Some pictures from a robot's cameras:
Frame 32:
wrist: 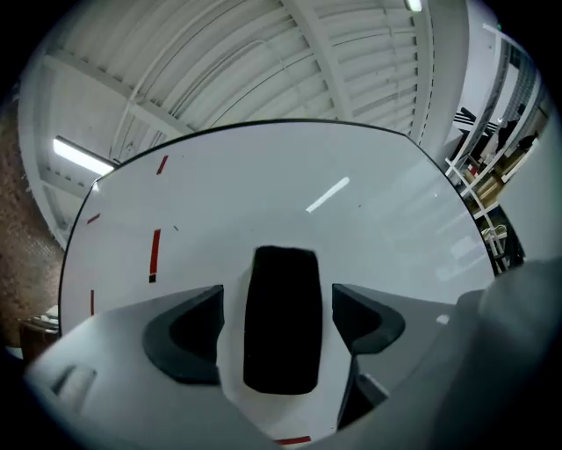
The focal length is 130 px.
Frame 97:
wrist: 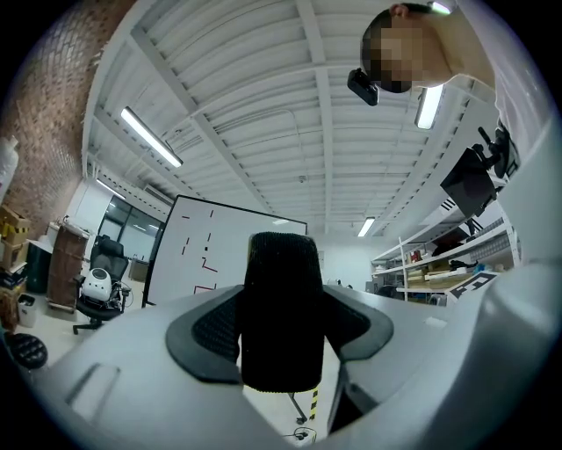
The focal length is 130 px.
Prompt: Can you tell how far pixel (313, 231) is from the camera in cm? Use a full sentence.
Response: The z-distance from the camera to pixel (313, 231) is 447.9 cm.

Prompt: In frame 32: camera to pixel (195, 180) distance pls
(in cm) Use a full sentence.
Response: The estimated depth of pixel (195, 180) from the camera is 18.4 cm.

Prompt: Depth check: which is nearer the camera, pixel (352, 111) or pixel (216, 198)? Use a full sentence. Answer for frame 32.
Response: For pixel (352, 111) versus pixel (216, 198), closer to the camera is pixel (216, 198).

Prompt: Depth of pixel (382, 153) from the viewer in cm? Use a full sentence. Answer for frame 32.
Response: The scene depth at pixel (382, 153) is 26.1 cm.

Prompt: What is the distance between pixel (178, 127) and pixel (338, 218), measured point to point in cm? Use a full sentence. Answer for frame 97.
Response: The distance separating pixel (178, 127) and pixel (338, 218) is roughly 413.6 cm.

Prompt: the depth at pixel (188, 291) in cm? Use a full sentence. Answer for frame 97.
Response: The range from the camera to pixel (188, 291) is 77.2 cm.

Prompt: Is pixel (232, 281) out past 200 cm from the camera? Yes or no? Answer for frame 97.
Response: No.

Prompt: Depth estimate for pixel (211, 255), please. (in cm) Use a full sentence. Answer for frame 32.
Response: From where the picture was taken, pixel (211, 255) is about 13.2 cm away.

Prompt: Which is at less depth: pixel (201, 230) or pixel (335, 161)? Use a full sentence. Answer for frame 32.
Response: Weighing pixel (201, 230) against pixel (335, 161) for camera distance, the nearer is pixel (201, 230).

